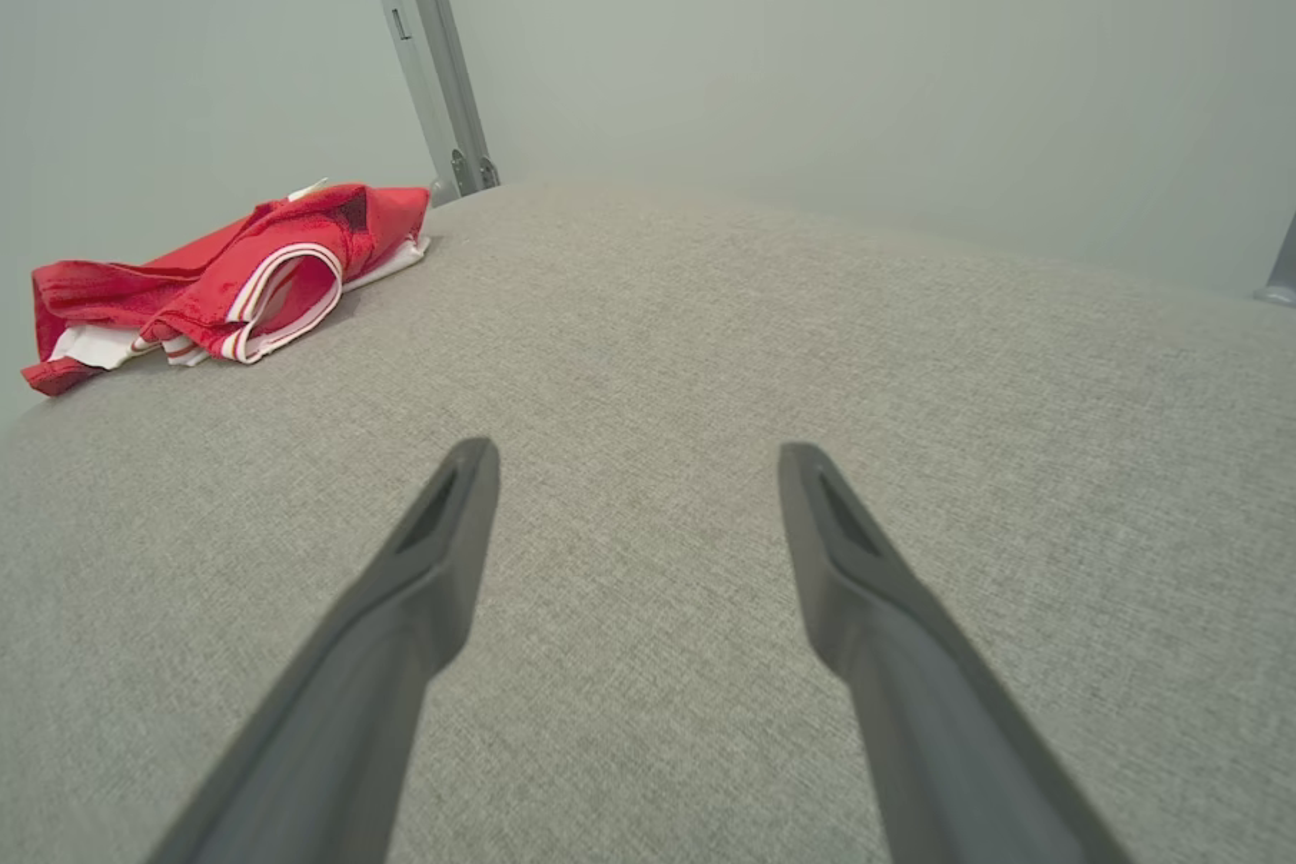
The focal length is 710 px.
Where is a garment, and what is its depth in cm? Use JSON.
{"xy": [226, 275], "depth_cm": 40.1}
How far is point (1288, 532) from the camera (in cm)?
19.0
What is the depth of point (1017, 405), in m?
0.250
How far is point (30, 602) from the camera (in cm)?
29.0
